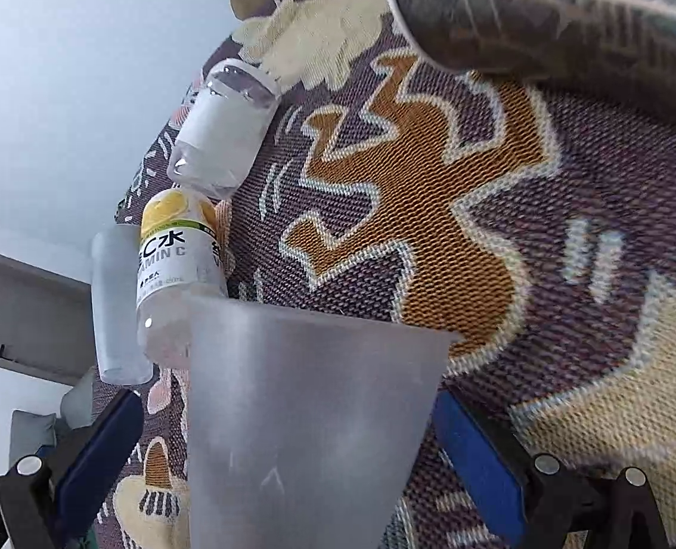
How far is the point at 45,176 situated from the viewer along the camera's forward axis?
1639 mm

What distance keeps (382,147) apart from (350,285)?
0.255 ft

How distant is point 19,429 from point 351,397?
7.979 feet

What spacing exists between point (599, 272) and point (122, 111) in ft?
6.663

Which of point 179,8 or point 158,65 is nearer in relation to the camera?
point 179,8

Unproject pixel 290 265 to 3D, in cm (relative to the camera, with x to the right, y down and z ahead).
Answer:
(-2.7, -0.5, 21.2)

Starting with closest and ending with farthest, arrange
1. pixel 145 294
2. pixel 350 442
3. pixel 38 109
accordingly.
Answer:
pixel 350 442
pixel 145 294
pixel 38 109

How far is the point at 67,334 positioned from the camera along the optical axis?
214.0 cm

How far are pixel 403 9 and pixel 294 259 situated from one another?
0.145 metres

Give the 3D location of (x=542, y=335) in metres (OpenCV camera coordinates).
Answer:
(0.069, 0.019, 0.108)

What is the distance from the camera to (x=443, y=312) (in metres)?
0.138

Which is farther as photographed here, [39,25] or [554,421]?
[39,25]

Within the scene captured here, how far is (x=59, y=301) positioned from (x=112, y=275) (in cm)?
265.8

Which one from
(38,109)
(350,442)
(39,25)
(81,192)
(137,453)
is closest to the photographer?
(350,442)

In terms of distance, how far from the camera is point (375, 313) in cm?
16.0

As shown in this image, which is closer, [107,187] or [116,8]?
[116,8]

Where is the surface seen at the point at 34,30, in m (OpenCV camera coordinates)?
(-1.345, -1.177, 0.959)

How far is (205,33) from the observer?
133.2 centimetres

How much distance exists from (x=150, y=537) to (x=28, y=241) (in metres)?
2.771

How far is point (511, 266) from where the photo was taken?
123 mm

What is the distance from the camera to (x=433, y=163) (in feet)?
0.530

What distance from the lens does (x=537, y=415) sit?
3.93 inches

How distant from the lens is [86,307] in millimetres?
2374
